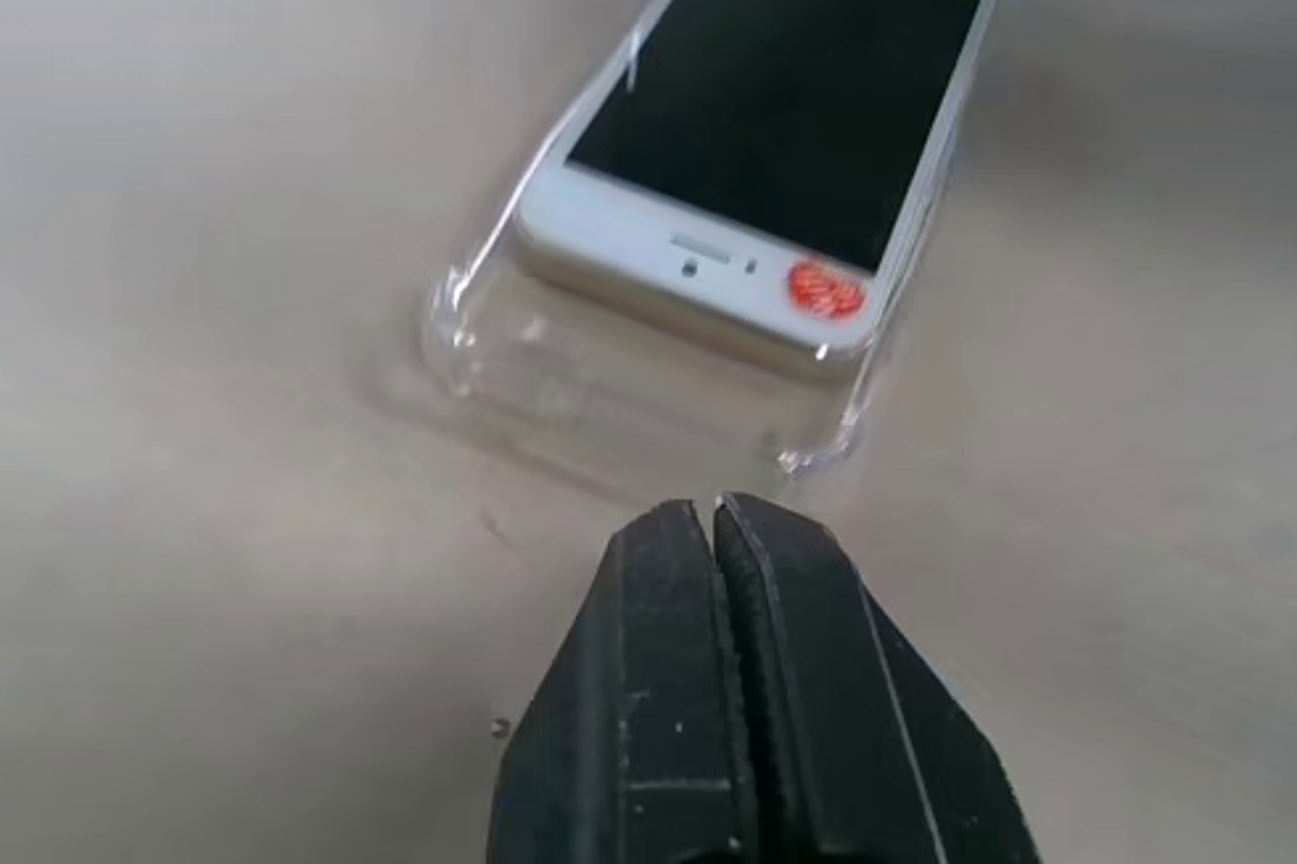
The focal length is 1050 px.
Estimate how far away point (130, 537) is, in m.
0.110
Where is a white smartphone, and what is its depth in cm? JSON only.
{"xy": [743, 170], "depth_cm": 14.8}
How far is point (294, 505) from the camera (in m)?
0.116
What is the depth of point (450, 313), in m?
0.136
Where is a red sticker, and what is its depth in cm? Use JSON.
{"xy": [833, 297], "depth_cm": 13.7}
